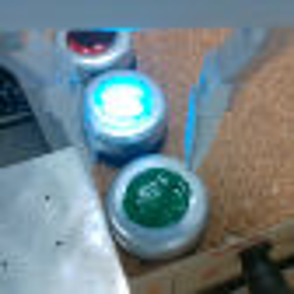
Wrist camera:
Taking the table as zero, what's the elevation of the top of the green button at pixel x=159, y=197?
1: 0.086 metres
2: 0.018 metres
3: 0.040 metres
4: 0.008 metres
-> 3
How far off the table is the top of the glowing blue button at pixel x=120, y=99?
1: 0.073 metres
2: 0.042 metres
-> 2
